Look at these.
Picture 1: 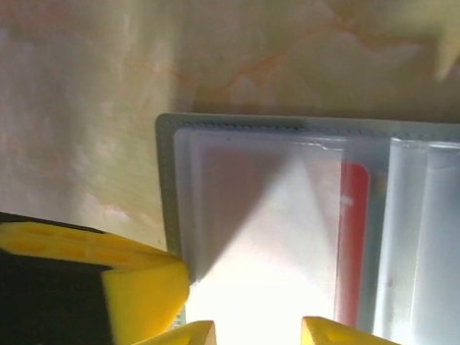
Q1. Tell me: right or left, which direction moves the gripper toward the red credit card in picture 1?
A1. right

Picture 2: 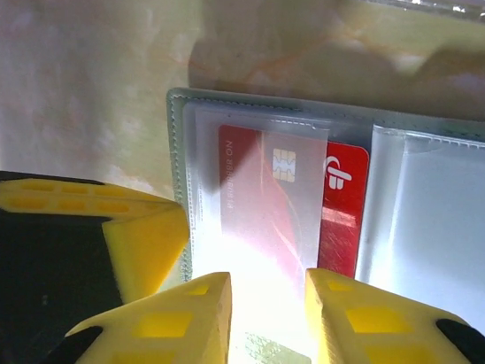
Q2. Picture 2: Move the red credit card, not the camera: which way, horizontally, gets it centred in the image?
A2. left

